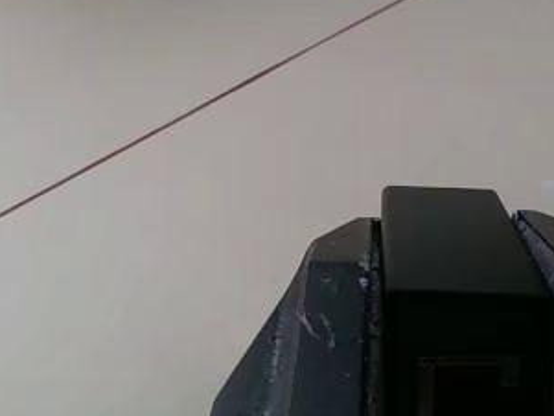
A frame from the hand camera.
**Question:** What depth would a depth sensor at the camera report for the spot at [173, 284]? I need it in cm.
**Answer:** 16.2

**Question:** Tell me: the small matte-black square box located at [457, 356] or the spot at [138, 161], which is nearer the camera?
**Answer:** small matte-black square box located at [457, 356]

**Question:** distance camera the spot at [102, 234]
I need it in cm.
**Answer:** 17.8

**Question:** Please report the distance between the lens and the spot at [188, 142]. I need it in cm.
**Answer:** 20.7

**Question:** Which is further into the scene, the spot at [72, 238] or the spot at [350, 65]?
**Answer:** spot at [350, 65]

